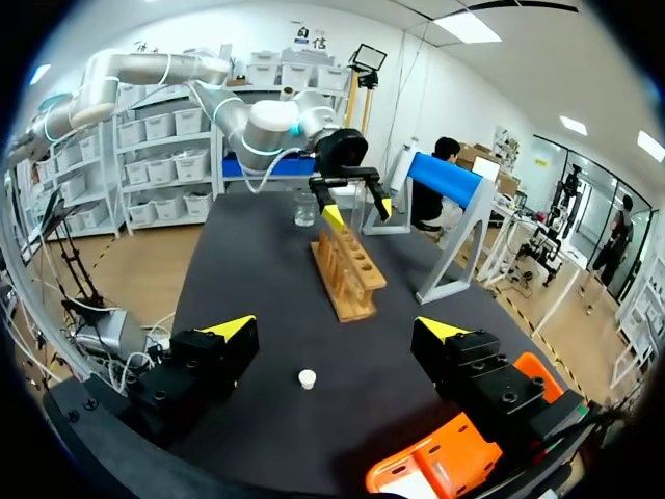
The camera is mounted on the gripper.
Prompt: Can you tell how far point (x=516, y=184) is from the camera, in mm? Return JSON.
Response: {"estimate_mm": 2737}

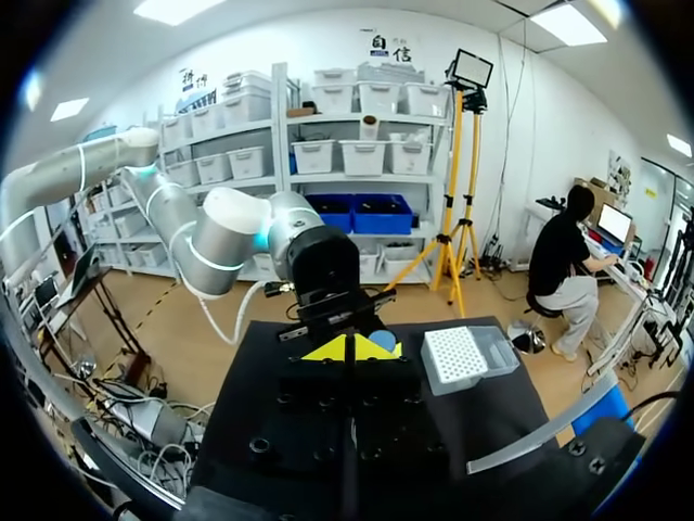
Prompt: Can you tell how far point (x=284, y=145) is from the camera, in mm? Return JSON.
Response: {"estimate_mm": 1387}

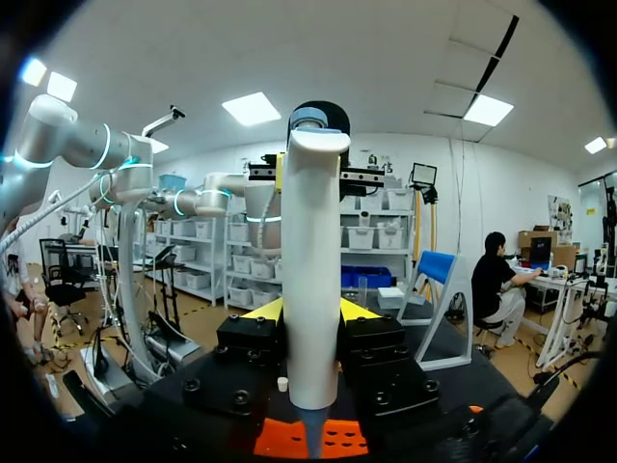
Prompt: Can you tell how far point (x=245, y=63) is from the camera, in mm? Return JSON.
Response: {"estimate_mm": 1406}

